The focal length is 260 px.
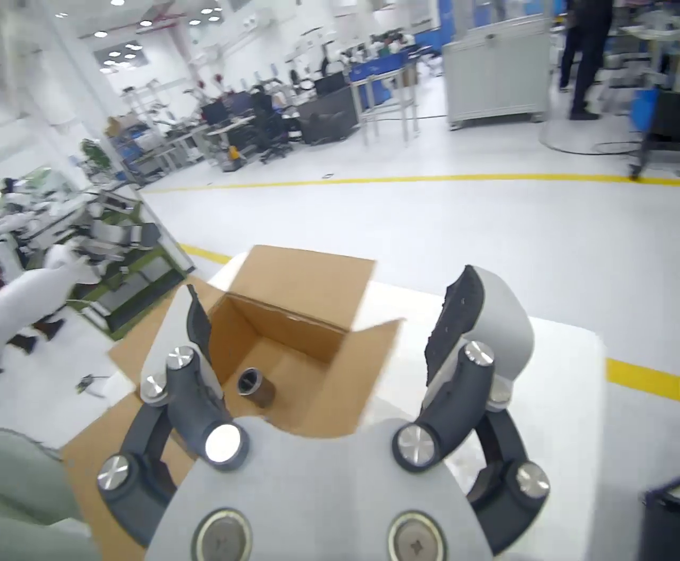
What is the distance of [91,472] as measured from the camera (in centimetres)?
30.0

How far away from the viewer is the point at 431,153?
2.690m

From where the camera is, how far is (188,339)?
87 millimetres

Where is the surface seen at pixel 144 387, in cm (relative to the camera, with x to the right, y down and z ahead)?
(-5.6, 3.6, 7.6)

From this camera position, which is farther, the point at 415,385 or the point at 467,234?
the point at 467,234

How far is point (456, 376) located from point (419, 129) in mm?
3979

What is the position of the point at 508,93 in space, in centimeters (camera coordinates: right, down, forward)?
(185.8, -180.7, 241.4)

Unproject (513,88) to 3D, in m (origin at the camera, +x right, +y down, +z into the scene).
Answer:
(1.883, -1.822, 2.355)

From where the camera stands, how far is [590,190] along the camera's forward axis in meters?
1.510

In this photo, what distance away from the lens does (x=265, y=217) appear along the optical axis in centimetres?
271.2

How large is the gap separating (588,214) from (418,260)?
1.050 metres

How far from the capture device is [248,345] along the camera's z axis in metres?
0.587

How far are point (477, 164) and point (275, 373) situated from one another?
250.1 cm

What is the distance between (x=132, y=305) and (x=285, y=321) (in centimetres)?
199.8

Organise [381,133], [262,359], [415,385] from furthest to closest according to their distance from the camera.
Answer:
[381,133] > [262,359] > [415,385]

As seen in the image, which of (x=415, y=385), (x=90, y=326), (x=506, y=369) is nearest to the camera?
(x=506, y=369)

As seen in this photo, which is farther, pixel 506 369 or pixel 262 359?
pixel 262 359

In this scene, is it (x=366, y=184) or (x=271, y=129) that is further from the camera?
(x=271, y=129)

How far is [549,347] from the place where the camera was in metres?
0.386

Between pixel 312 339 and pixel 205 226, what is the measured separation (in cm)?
299.1

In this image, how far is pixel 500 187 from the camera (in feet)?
6.081

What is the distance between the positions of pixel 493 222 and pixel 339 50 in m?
3.468

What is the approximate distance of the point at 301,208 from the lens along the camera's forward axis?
2.626 m
